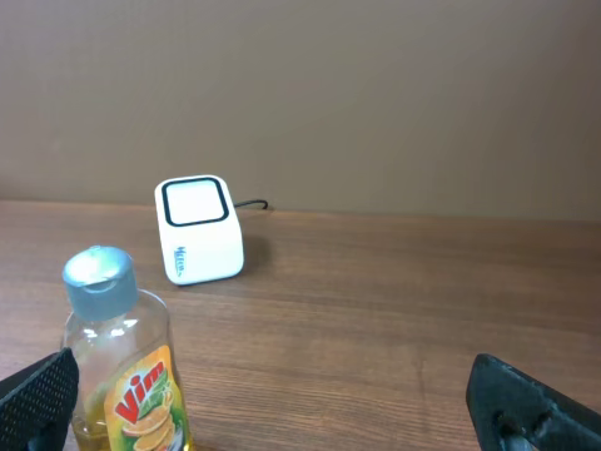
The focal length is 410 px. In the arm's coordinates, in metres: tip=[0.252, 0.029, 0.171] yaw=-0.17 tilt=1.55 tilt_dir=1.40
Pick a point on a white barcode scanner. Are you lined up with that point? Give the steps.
White barcode scanner: at (197, 218)
Spot straight below the gripper: below the image
Gap right in the image ~ -0.090 m
Gap up in the image ~ 0.351 m
Image right, in the arm's axes = (cos(yaw), sin(yaw)) = (cos(-0.17), sin(-0.17)) = (0.986, -0.169)
Image up, in the arm's axes = (-sin(yaw), cos(yaw)) = (0.169, 0.986)
Move = gap right * image right + gap up * image up = -0.090 * (0.986, -0.169) + 0.351 * (0.169, 0.986) = (-0.029, 0.361) m
New position = tip + move = (0.252, 0.029) + (-0.029, 0.361) = (0.223, 0.390) m
Length of the move = sqrt((-0.029)**2 + 0.361**2) = 0.362 m
Lined up (within 0.02 m)? 0.362 >= 0.02, so no
